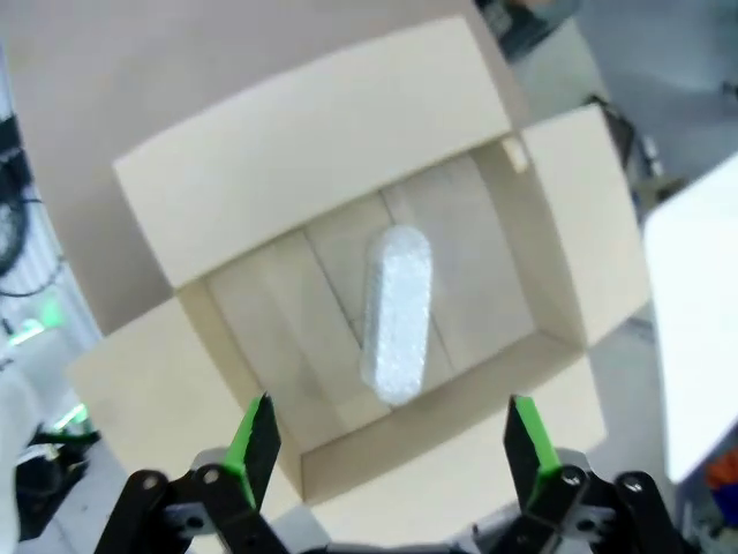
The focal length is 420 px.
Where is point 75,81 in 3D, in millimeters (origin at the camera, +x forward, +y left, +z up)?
(375, 356, 248)

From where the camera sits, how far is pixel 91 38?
0.369 metres

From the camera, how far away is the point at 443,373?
503 mm

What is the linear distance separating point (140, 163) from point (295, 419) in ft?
1.082

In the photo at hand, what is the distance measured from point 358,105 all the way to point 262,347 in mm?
277

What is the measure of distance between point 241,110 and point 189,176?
0.223ft

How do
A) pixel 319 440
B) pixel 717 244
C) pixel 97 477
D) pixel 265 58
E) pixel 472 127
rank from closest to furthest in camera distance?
pixel 472 127, pixel 265 58, pixel 319 440, pixel 717 244, pixel 97 477

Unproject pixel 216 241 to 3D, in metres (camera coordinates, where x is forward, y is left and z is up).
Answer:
(0.332, 0.127, 0.037)

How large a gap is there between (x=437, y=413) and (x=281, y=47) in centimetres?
45.1

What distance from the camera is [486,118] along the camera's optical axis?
35.6cm

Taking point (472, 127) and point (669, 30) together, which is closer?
point (472, 127)

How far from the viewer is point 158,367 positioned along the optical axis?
33.1cm

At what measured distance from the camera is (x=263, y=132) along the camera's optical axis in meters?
0.316

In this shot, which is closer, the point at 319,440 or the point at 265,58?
the point at 265,58

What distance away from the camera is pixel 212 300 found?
0.437 metres

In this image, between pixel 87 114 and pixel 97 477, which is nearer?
pixel 87 114

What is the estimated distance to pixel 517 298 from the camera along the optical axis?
508 mm

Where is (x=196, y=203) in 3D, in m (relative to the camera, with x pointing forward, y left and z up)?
(0.320, 0.141, 0.067)

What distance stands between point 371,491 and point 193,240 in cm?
29.6

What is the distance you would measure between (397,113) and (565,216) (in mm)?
198

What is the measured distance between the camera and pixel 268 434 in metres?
0.139

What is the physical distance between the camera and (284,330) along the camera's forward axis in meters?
0.458

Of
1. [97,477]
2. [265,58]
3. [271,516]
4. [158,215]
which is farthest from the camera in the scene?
[97,477]
